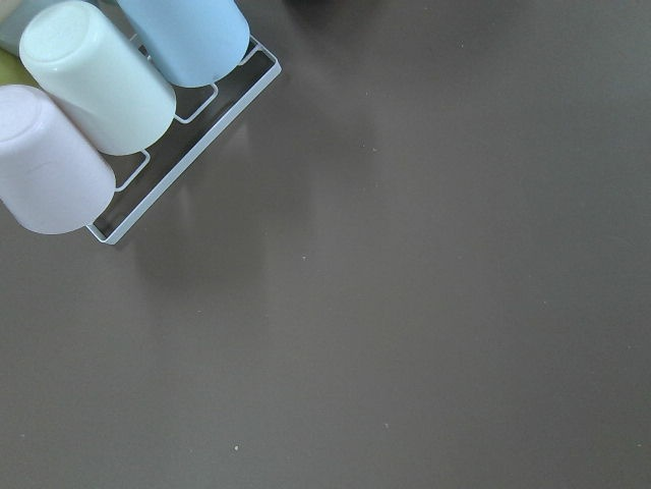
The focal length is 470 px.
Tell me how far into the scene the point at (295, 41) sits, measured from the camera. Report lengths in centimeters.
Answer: In this image, the depth of the point at (295, 41) is roughly 43.6 cm.
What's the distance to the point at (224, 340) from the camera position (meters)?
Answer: Relative to the camera, the point at (224, 340) sits at a depth of 0.402 m.
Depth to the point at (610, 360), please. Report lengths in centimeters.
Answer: The distance between the lens and the point at (610, 360) is 35.3 cm.
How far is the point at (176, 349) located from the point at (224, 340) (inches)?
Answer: The point at (176, 349) and the point at (224, 340) are 1.7 in apart.
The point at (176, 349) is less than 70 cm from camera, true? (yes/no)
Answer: yes
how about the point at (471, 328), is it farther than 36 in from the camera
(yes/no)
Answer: no
